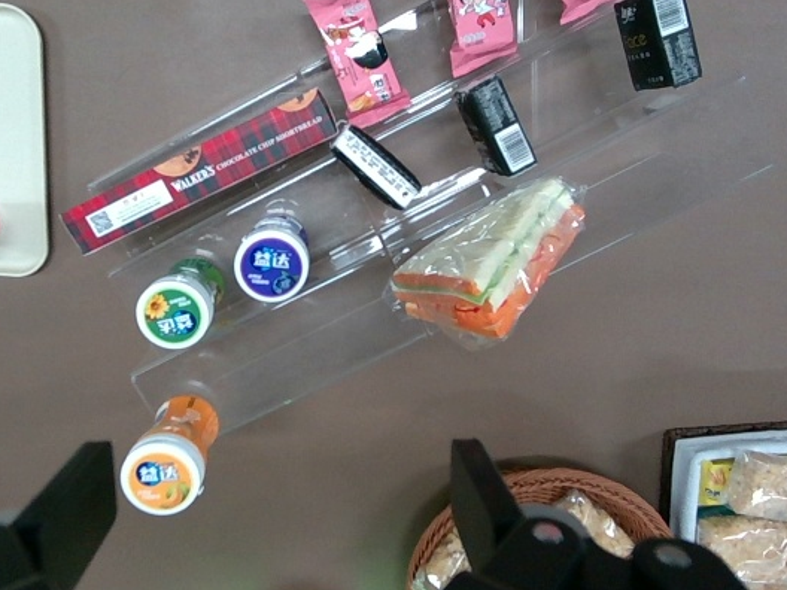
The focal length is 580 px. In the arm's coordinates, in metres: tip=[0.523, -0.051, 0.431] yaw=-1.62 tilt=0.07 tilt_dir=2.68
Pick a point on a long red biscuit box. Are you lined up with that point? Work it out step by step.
Long red biscuit box: at (298, 124)
Going straight down, the gripper lands at: (327, 222)
Gap right in the picture ≈ -0.019 m
Gap up in the picture ≈ 0.092 m
Picture right, in the arm's axes = (cos(yaw), sin(yaw)) = (cos(-1.62), sin(-1.62)) = (-0.049, -0.999)
Picture up, in the arm's axes = (-sin(yaw), cos(yaw)) = (0.999, -0.049)
Move = gap right × picture right + gap up × picture up = -0.019 × (-0.049, -0.999) + 0.092 × (0.999, -0.049) = (0.093, 0.014) m
New position = tip + move = (0.523, -0.051) + (0.093, 0.014) = (0.616, -0.037) m
Length of the move = √(0.093² + 0.014²) = 0.094 m
Lined up (within 0.02 m)? 0.094 ≥ 0.02, so no
